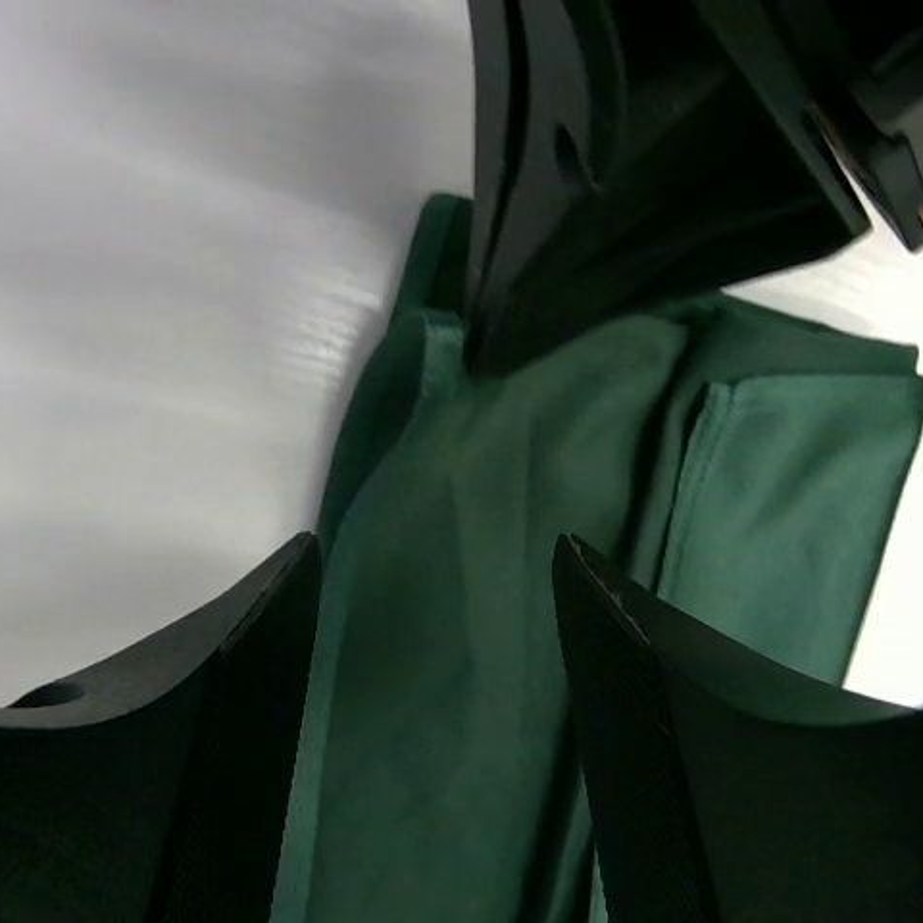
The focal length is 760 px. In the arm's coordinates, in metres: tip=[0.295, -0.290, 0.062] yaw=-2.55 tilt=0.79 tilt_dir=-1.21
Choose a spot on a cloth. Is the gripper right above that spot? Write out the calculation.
Cloth: pixel (722, 441)
Spot straight below the gripper: (397, 518)
Gap right in the picture ≈ 0.087 m
Gap up in the picture ≈ 0.019 m
Picture right, in the arm's axes = (cos(yaw), sin(yaw)) = (cos(-2.55), sin(-2.55)) = (-0.830, -0.558)
Picture up, in the arm's axes = (-sin(yaw), cos(yaw)) = (0.558, -0.830)
Move = gap right × picture right + gap up × picture up = 0.087 × (-0.830, -0.558) + 0.019 × (0.558, -0.830) = (-0.062, -0.064) m
Goal = tip + move = (0.295, -0.290) + (-0.062, -0.064) = (0.233, -0.354) m
Distance to move = √((-0.062)² + (-0.064)²) = 0.089 m
Lined up (within 0.02 m)? 0.089 ≥ 0.02, so no
